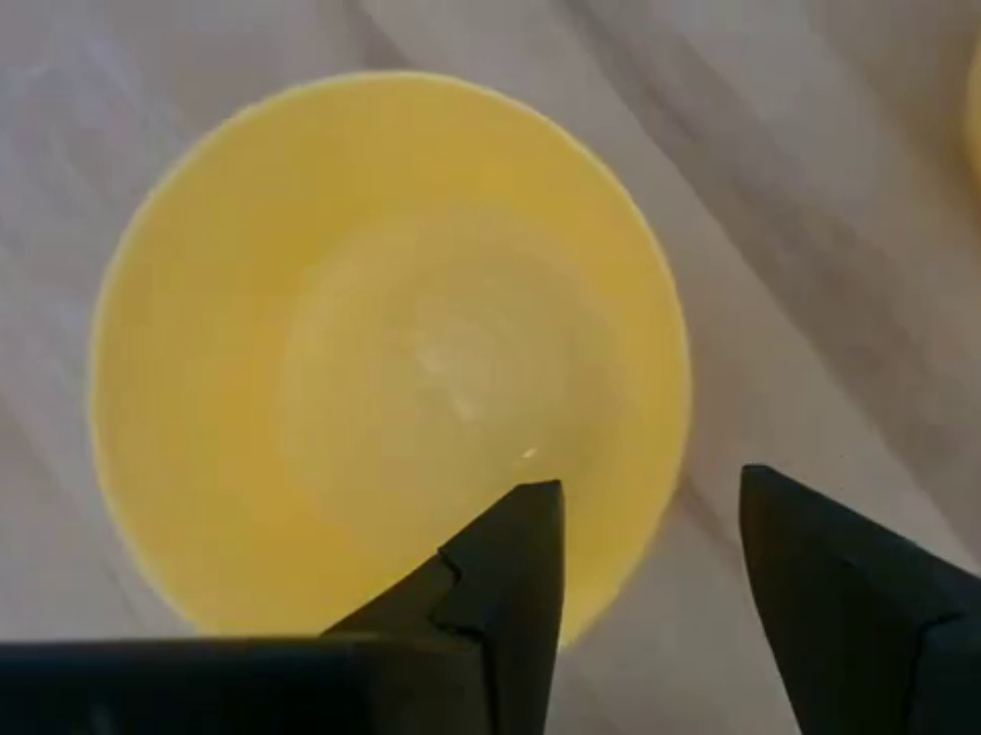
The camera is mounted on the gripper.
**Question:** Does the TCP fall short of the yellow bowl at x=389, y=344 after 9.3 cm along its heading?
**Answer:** no

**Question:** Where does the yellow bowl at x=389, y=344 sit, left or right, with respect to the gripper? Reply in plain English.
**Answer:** The yellow bowl at x=389, y=344 is positioned to the gripper's left.

